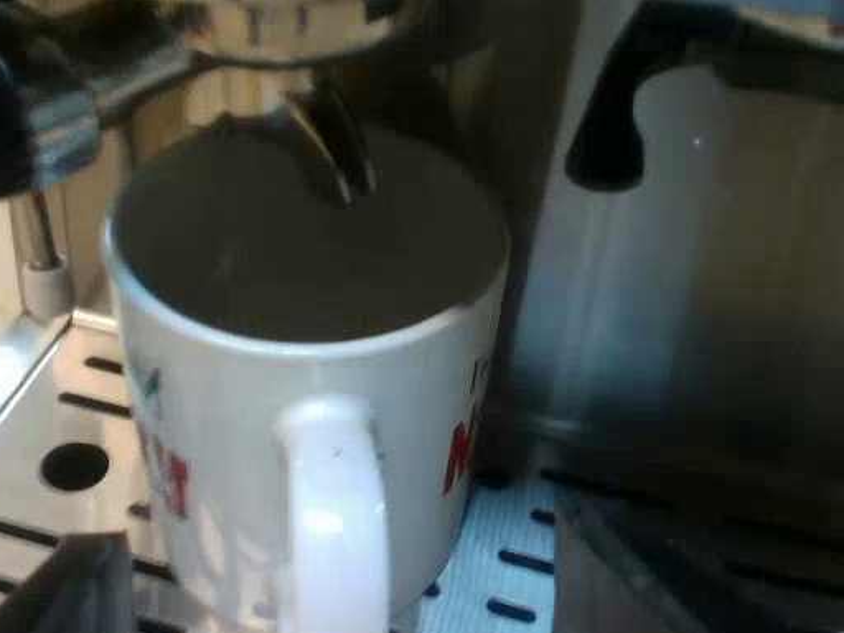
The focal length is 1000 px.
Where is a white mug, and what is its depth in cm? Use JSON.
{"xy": [307, 340], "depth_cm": 17.9}
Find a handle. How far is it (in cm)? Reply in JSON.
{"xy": [333, 609], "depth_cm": 16.4}
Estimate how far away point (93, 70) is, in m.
0.151
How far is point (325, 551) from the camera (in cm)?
16.3
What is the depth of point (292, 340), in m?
0.179
